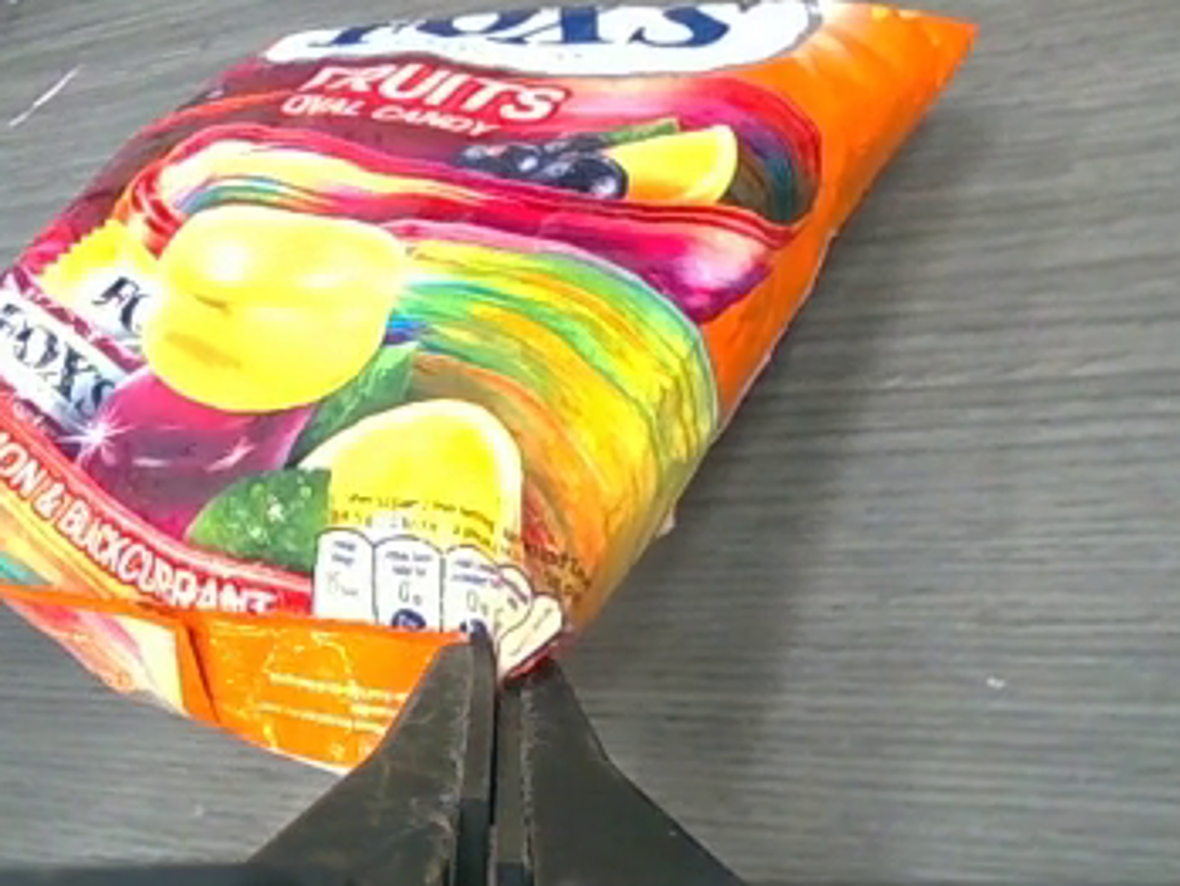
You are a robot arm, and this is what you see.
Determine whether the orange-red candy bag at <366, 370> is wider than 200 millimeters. No.
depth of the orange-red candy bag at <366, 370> 15.5 centimeters.
